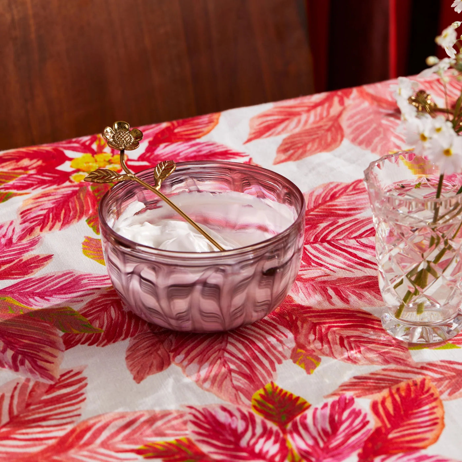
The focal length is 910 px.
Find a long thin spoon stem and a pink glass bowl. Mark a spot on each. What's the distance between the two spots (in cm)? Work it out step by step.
Long thin spoon stem: pixel (168, 202), depth ≈ 57.9 cm
Pink glass bowl: pixel (204, 272), depth ≈ 53.3 cm
Offset across the image ≈ 4.9 cm
Depth offset = 57.9 − 53.3 = 4.6 cm
Distance = √(offset across the image² + depth offset²) = √(4.9² + 4.6²) = 6.7 cm
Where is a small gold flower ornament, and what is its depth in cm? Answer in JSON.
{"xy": [122, 136], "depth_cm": 59.7}
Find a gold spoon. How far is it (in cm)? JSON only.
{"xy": [160, 172], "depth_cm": 61.2}
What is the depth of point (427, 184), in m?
0.590
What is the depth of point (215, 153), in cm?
81.5
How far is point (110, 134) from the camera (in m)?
0.591
